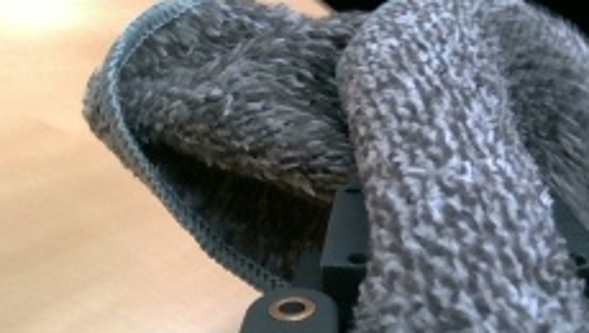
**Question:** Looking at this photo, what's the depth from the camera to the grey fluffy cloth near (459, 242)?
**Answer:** 3.0 inches.

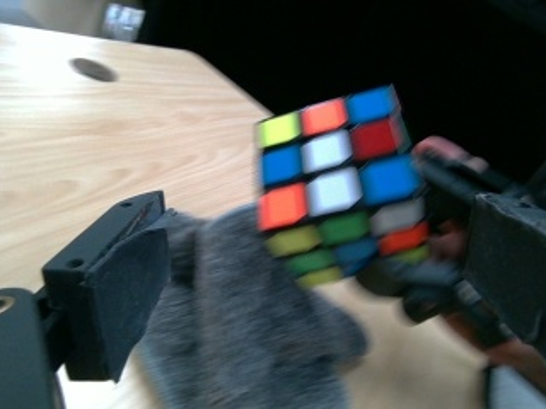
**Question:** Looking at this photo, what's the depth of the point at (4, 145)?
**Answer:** 10.6 inches.

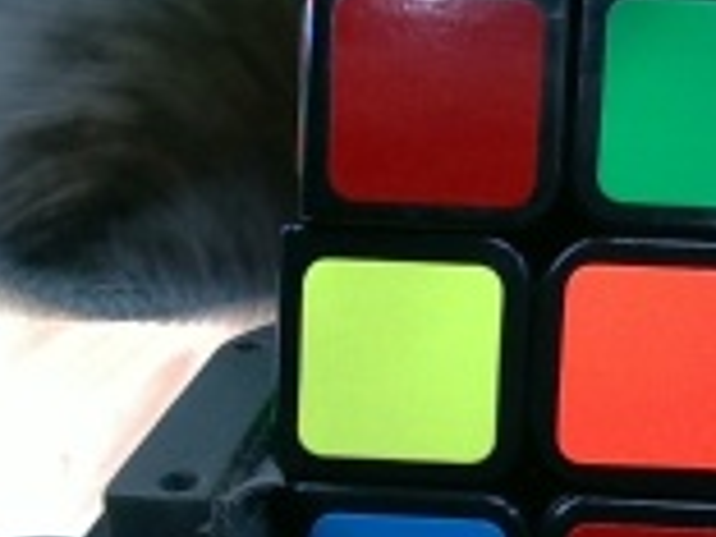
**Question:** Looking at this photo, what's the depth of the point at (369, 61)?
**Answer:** 3.1 inches.

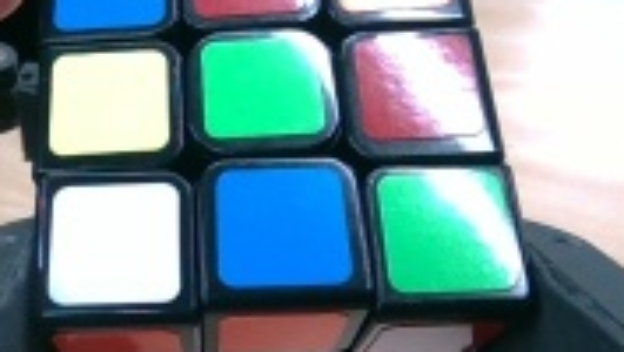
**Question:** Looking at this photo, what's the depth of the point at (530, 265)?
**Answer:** 3.5 inches.

